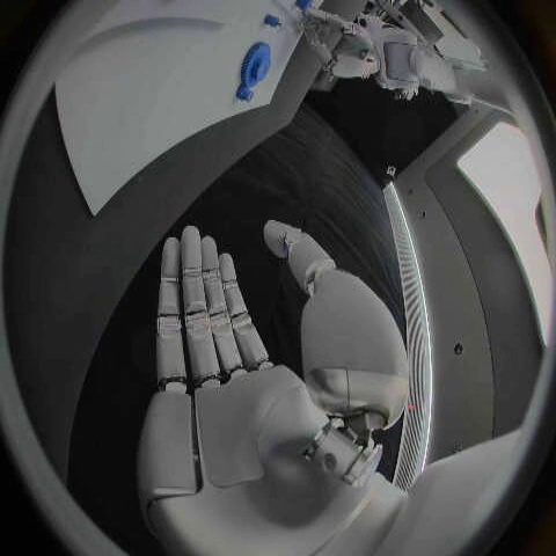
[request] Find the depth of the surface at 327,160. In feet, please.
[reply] Roughly 4.7 feet from the viewpoint.
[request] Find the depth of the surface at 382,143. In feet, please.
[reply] Roughly 6.6 feet from the viewpoint.
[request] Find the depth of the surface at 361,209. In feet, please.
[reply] Roughly 4.7 feet from the viewpoint.
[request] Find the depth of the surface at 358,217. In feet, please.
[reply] Roughly 4.3 feet from the viewpoint.
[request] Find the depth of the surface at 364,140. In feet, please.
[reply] Roughly 7.0 feet from the viewpoint.
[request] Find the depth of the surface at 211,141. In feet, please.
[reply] Roughly 0.7 feet from the viewpoint.
